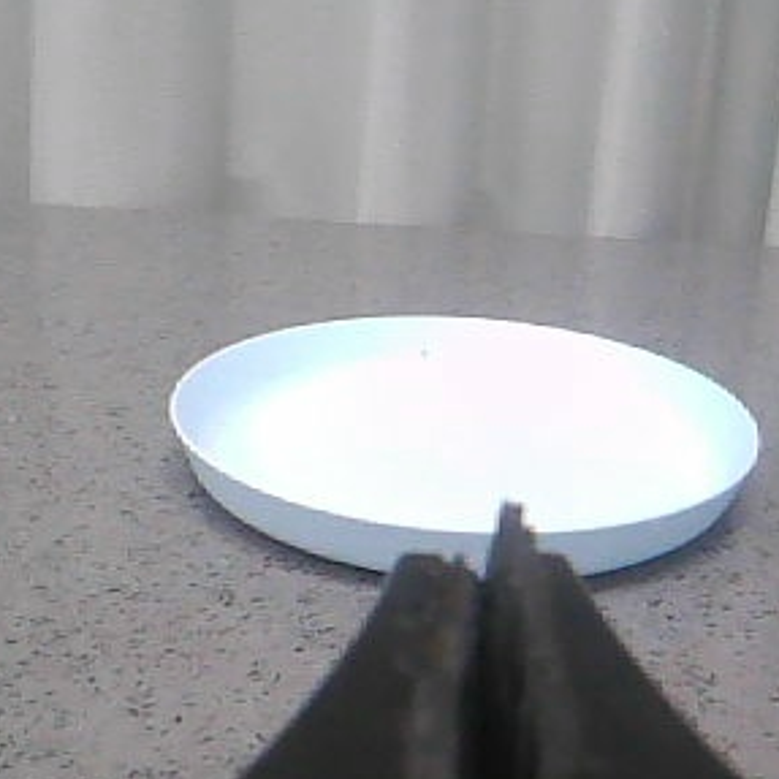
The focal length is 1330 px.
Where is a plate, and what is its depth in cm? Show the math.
Position in the image: (367, 443)
Edges: (179, 436), (754, 451)
Size in the image = sqrt((754 - 179)^2 + (451 - 436)^2) = 575 px
Actual size: about 17.3 cm
Distance from the camera = focal length * actual size / size in the image = 1330 * 17.3 / 575 = 40.0 cm
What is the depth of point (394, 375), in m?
0.49
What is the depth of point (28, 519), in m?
0.37
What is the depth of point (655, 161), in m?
0.76
